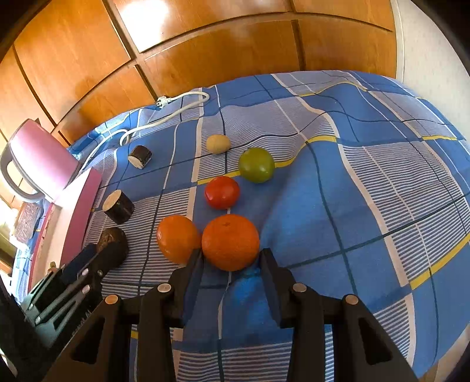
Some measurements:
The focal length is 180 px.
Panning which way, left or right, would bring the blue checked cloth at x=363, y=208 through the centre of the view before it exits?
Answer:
right
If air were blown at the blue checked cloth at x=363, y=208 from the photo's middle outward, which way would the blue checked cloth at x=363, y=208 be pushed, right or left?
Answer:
right
